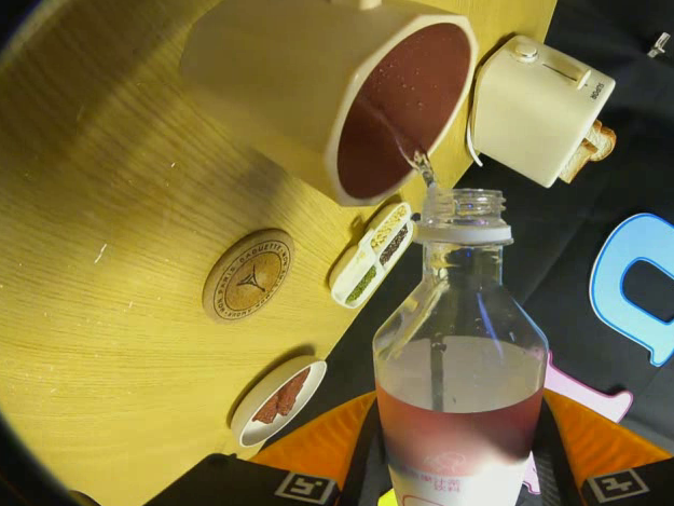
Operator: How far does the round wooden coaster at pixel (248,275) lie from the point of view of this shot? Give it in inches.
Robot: Its depth is about 10.4 inches.
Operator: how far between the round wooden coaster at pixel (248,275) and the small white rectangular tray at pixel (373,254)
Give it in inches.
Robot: My estimate is 7.7 inches.
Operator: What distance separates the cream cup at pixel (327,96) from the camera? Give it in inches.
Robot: 3.2 inches from the camera.
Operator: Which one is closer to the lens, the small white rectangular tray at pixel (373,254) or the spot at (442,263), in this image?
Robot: The spot at (442,263) is nearer.
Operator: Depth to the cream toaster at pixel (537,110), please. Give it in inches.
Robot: The camera is 12.8 inches from the cream toaster at pixel (537,110).
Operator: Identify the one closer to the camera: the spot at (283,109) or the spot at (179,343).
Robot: Going with the spot at (283,109).
